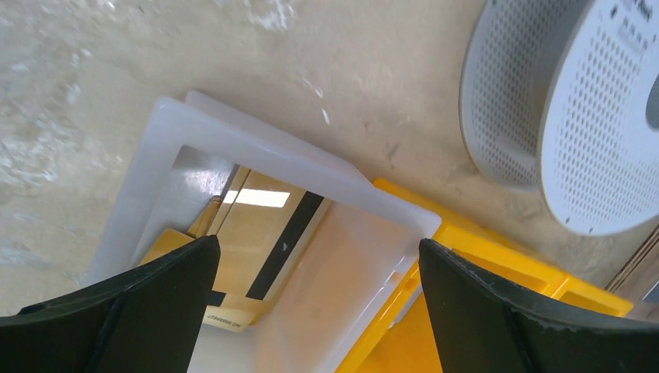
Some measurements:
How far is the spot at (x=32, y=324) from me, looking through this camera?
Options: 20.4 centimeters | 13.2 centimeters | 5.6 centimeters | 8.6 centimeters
5.6 centimeters
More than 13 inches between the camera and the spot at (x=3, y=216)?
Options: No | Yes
No
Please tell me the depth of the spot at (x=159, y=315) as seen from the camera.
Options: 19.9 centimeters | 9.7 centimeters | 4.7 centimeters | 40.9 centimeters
9.7 centimeters
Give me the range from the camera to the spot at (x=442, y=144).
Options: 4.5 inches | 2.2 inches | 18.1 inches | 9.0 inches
9.0 inches
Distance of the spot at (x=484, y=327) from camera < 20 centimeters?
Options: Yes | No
Yes
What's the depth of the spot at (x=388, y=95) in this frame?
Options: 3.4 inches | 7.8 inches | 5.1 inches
7.8 inches
